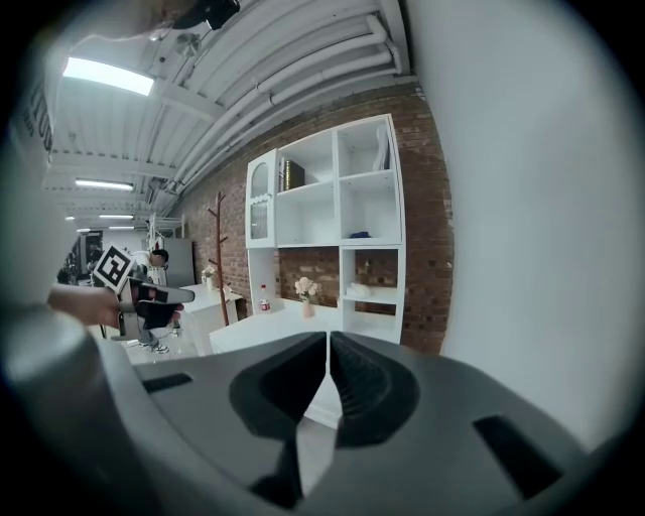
Q1. distance camera the point at [405, 173]
A1. about 83 centimeters

Q2. the point at [445, 151] vs the point at [242, 306], which is further away
A2. the point at [242, 306]

Q3. Could you tell me how far apart the point at [278, 270] and the point at [445, 151] really are?
A3. about 154 centimeters

Q4. What is the true 3D distance from the point at [405, 173] to the point at [446, 163]?
A4. about 27 centimeters

Q5. What's the z-distance of the point at [278, 270] from the camera?
A5. about 134 centimeters

Q6. Report the depth value at the point at [238, 181].
A6. about 158 centimeters

Q7. From the camera, how far is the point at [446, 163]?
A7. about 70 centimeters

